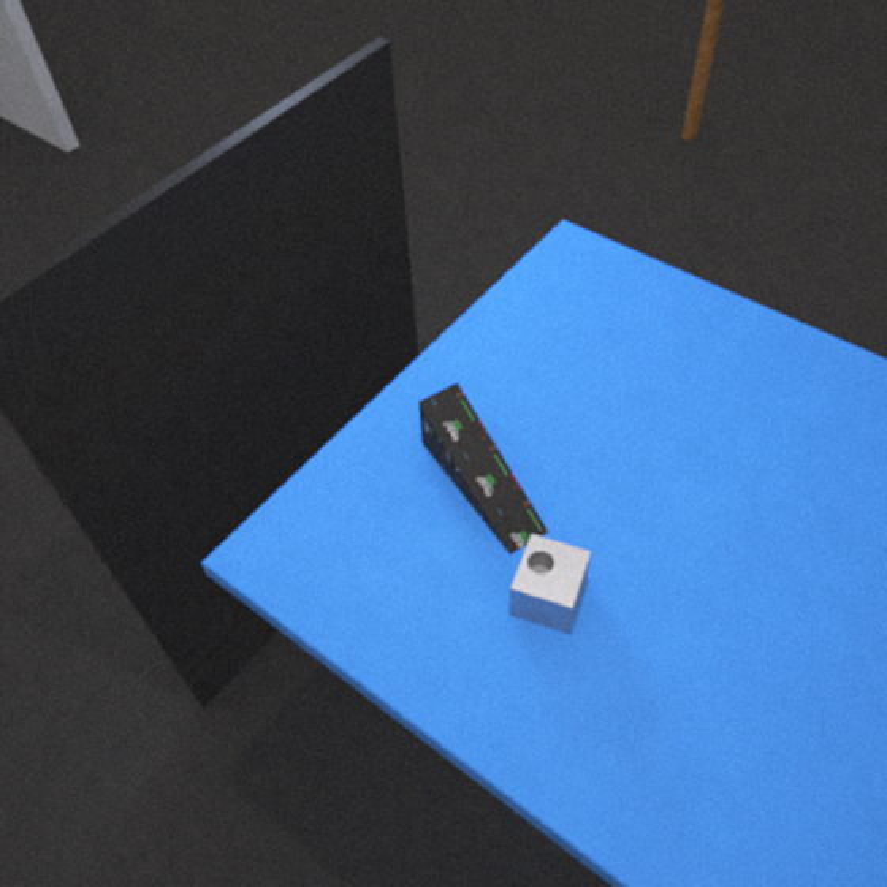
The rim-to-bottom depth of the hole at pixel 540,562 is 3.0 cm.
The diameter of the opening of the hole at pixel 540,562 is 2.7 cm.
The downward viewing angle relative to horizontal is 52°.
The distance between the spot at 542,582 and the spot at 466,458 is 17.9 cm.
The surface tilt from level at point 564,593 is 0°.
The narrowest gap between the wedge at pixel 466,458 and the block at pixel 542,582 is 1.8 cm.
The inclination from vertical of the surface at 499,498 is 67°.
